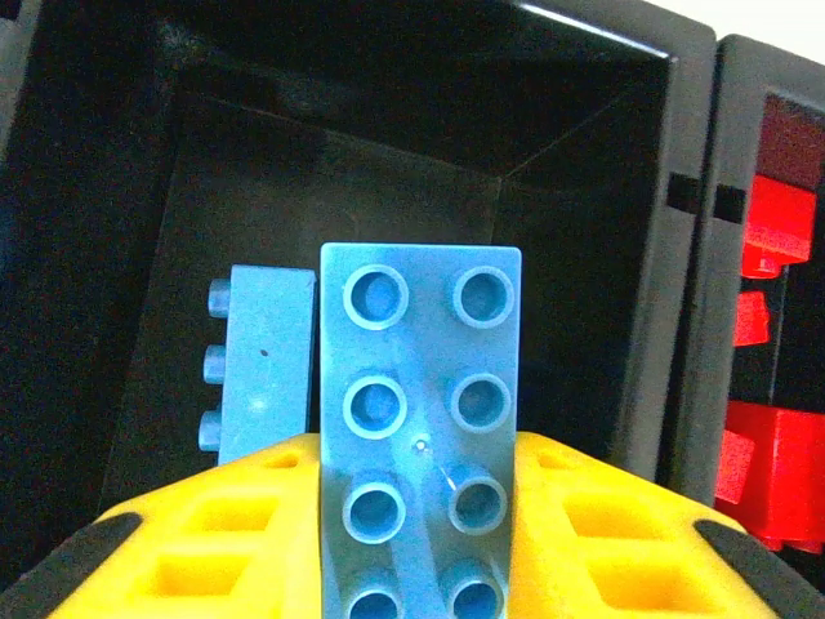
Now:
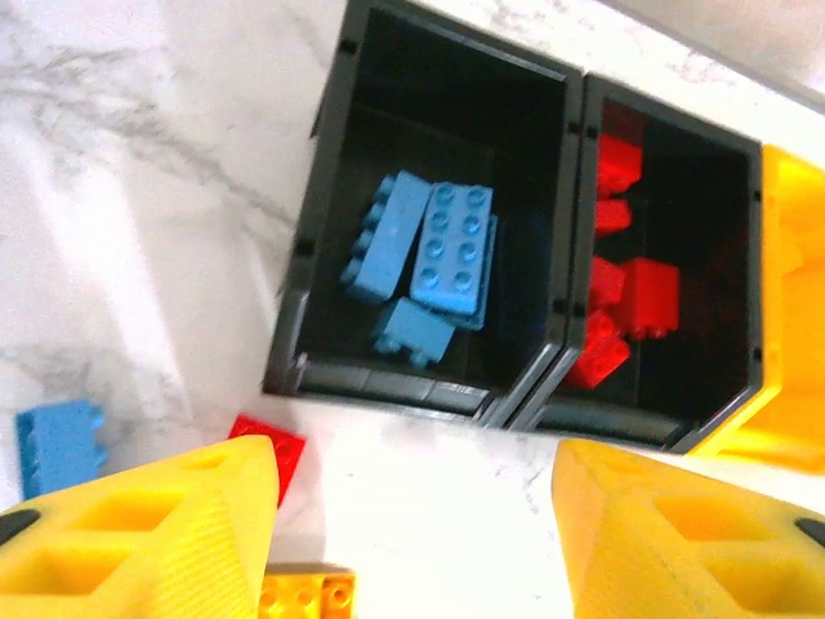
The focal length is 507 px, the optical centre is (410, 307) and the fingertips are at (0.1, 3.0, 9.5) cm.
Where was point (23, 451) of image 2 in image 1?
out of view
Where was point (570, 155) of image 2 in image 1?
[668, 267]
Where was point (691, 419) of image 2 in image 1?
out of view
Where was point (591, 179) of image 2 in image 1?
[720, 318]
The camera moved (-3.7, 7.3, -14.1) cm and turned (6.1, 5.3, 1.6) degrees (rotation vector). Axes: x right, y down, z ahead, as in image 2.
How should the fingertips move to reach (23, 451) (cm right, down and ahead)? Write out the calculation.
Match in image 1: out of view, so can't triangulate
Estimated depth ≈ 20.2 cm
Right of the camera ≈ -15.7 cm
Down from the camera ≈ 5.8 cm
Offset = (right, down, depth) − fingertips = (-15.7, 5.8, 20.2) − (0.1, 3.0, 9.5) = (-15.8, 2.8, 10.7) cm
Between the fingers? no
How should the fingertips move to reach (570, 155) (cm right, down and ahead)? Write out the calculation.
Match in image 1: (668, 267)
Lens distortion: small
With the camera's turn undone = (668, 267) rotated by (-6.1, -5.3, -1.6) degrees = (610, 315)
Parallax in y = 315 − 155 = 160 px
Pixels from centre = 315 − 307 = 8 px
Depth = (focal length × move down − pixels from centre × move ahead) ÷ parallax = (507 × 7.3 − 8 × (-14.1)) ÷ 160 = (3701.1 − (-112.8)) ÷ 160 = 3813.9 ÷ 160 = 23.8 cm
Right of the camera = (x − centre x) × depth ÷ focal length = (570 − 410) × 23.8 ÷ 507 = 7.5 cm
Down from the camera = (y − centre y) × depth ÷ focal length = (155 − 307) × 23.8 ÷ 507 = -7.1 cm
Offset = (right, down, depth) − fingertips = (7.5, -7.1, 23.8) − (0.1, 3.0, 9.5) = (7.4, -10.1, 14.3) cm
Between the fingers? no
